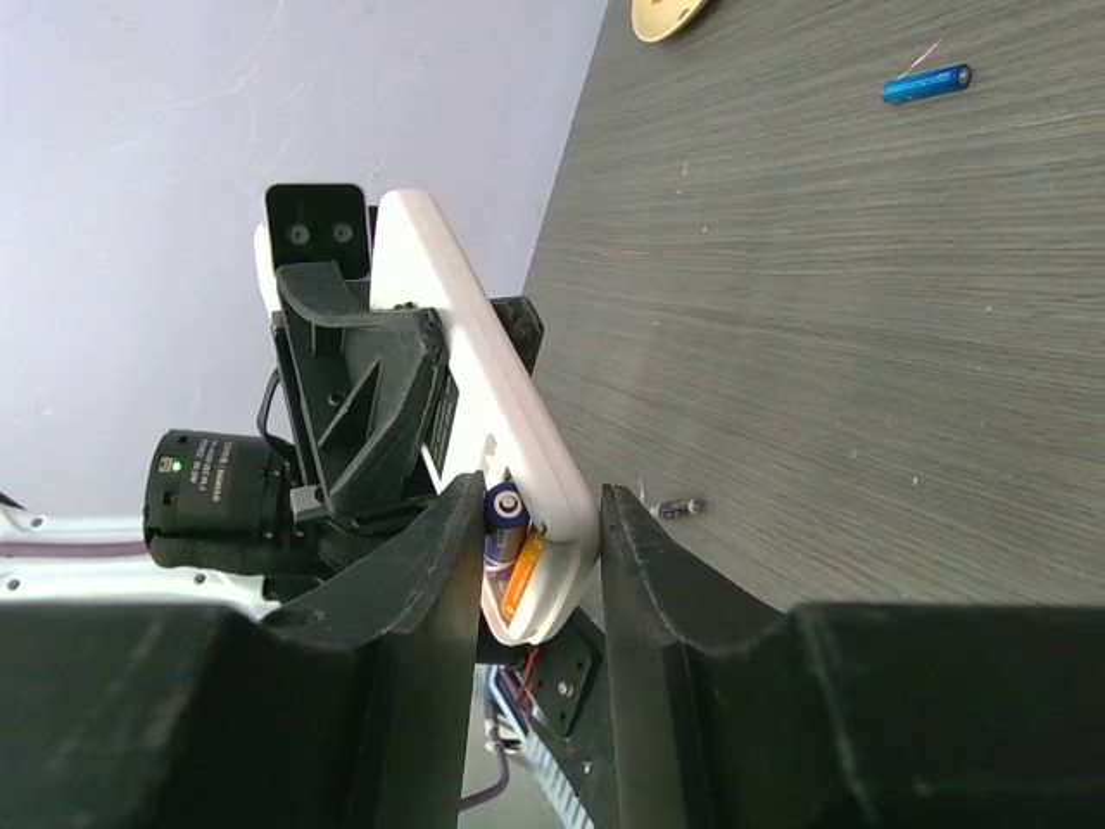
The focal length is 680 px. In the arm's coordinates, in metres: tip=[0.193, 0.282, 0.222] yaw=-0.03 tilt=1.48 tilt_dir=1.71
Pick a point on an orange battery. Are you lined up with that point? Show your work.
Orange battery: pixel (536, 544)
Going straight down, the gripper lands at: (1049, 605)
Offset right in the image ≈ 0.002 m
Offset up in the image ≈ -0.012 m (measured parallel to the ground, though from here the point appears above the landing spot)
Image right, in the arm's axes = (cos(yaw), sin(yaw)) = (cos(-0.03), sin(-0.03)) = (1.000, -0.030)
Image up, in the arm's axes = (-sin(yaw), cos(yaw)) = (0.030, 1.000)
Move = offset right * image right + offset up * image up = 0.002 * (1.000, -0.030) + (-0.012) * (0.030, 1.000) = (0.002, -0.012) m
Target = tip + move = (0.193, 0.282) + (0.002, -0.012) = (0.195, 0.270) m
Length of the move = sqrt(0.002^2 + (-0.012)^2) = 0.012 m
Lined up (within 0.02 m)? 0.012 < 0.02, so yes
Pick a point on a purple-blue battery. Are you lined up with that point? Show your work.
Purple-blue battery: pixel (505, 510)
Going straight down, the gripper lands at: (1049, 605)
Offset right in the image ≈ 0.017 m (measured parallel to the ground, though from here the point appears left of the landing spot)
Offset up in the image ≈ -0.012 m (measured parallel to the ground, though from here the point appears above the landing spot)
Image right, in the arm's axes = (cos(yaw), sin(yaw)) = (cos(-0.03), sin(-0.03)) = (1.000, -0.030)
Image up, in the arm's axes = (-sin(yaw), cos(yaw)) = (0.030, 1.000)
Move = offset right * image right + offset up * image up = 0.017 * (1.000, -0.030) + (-0.012) * (0.030, 1.000) = (0.017, -0.013) m
Target = tip + move = (0.193, 0.282) + (0.017, -0.013) = (0.210, 0.269) m
Length of the move = sqrt(0.017^2 + (-0.013)^2) = 0.021 m
Lined up (within 0.02 m)? 0.021 >= 0.02, so no
